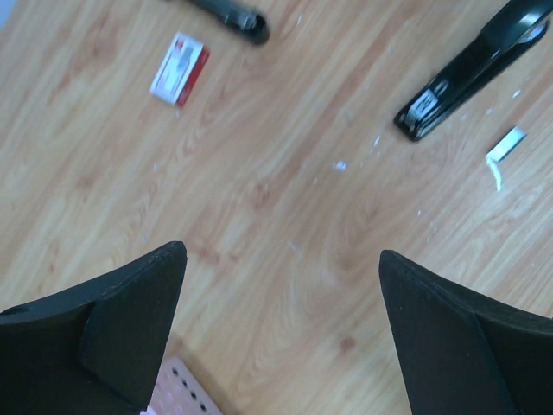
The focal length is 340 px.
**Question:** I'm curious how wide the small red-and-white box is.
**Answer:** 4.1 cm

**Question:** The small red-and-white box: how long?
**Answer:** 7.1 cm

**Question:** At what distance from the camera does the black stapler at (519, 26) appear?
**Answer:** 24.8 cm

